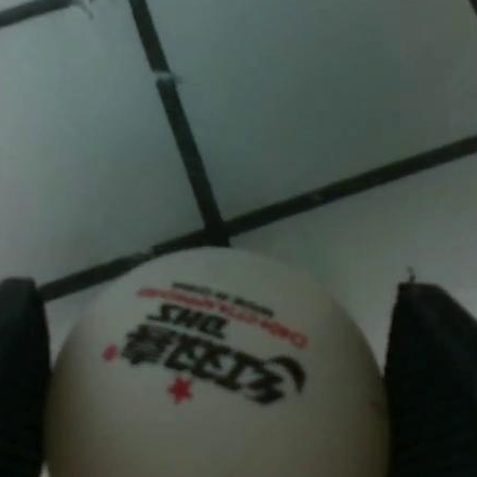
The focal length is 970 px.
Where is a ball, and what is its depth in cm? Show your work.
Location: (219, 389)
Opposite edges: (54, 369), (379, 369)
Size in the image = 379 - 54 = 325 px
True size ≈ 3.6 cm
Depth = focal length * true size / size in the image = 970 * 3.6 / 325 = 10.7 cm
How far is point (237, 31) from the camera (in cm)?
14.4
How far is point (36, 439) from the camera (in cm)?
10.8
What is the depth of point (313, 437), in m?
0.10
